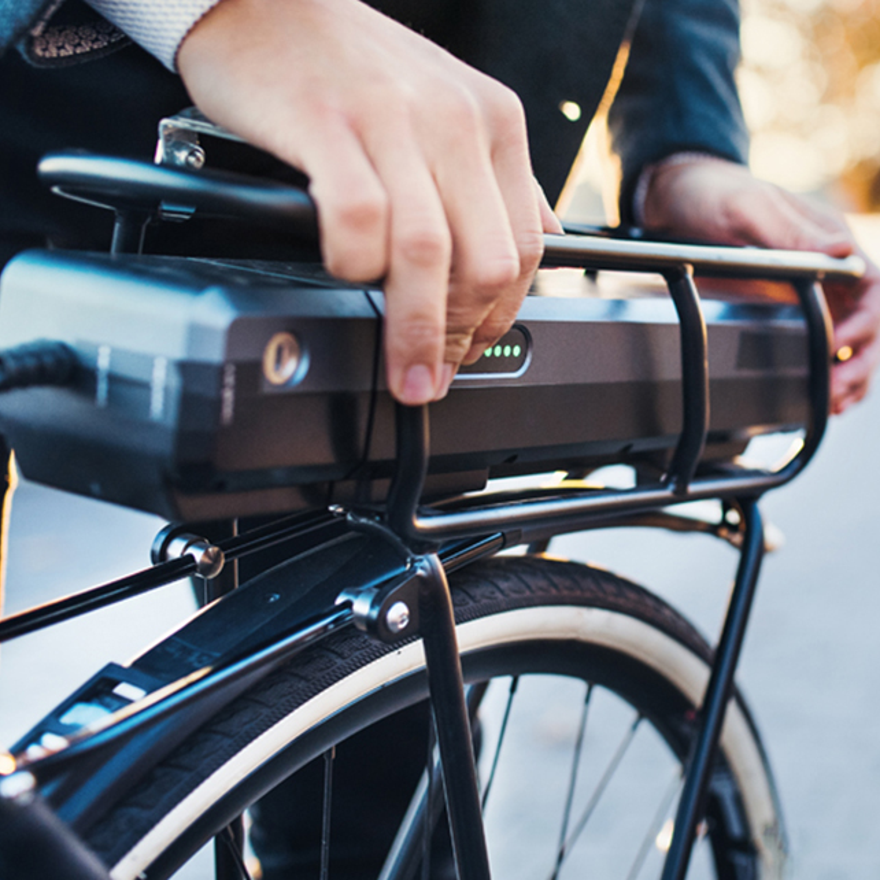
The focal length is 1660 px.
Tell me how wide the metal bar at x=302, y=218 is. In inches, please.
about 0.5 inches
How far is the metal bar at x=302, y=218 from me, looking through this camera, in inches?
about 24.4 inches
